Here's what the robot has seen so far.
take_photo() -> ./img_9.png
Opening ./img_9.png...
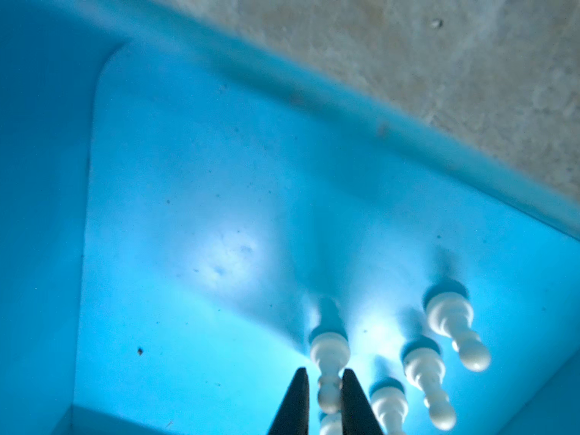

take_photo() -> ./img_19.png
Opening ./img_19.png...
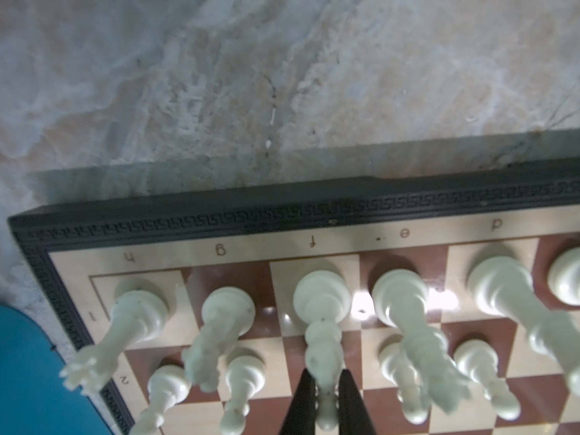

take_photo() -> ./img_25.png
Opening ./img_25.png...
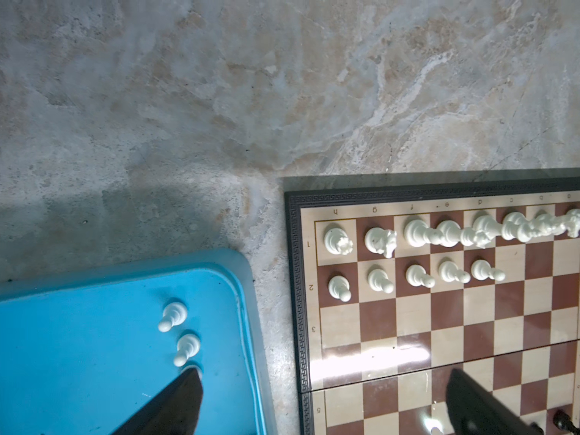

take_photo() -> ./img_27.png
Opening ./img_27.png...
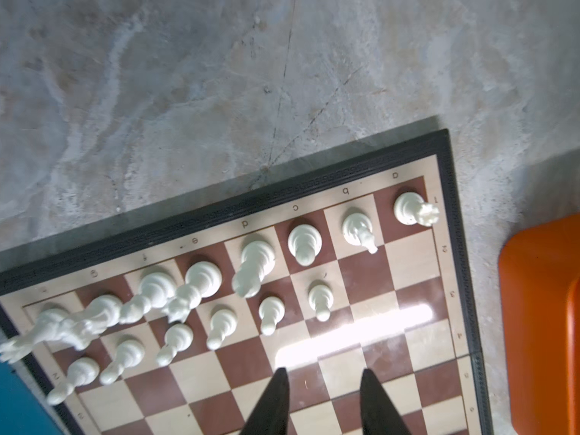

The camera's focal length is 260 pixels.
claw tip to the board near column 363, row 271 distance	80 mm.
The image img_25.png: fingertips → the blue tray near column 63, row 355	203 mm.
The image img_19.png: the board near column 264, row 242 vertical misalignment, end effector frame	Up: 47 mm.
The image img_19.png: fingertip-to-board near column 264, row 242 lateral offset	Left: 19 mm.
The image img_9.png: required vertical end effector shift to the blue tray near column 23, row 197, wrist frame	Up: 67 mm.
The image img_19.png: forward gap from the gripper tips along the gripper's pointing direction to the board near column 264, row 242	15 mm.
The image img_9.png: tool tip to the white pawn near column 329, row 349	11 mm.
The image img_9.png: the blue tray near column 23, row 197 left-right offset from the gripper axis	Left: 72 mm.
